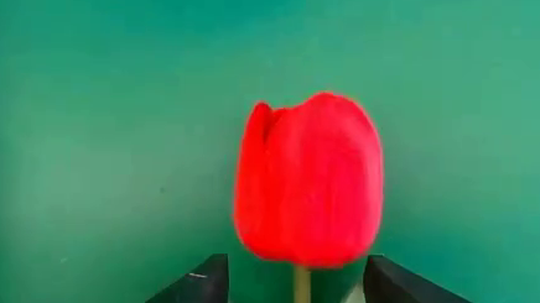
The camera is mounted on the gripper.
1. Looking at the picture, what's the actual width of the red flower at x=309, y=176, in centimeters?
About 3.6 cm.
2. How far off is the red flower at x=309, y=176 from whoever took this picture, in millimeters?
About 96 mm.
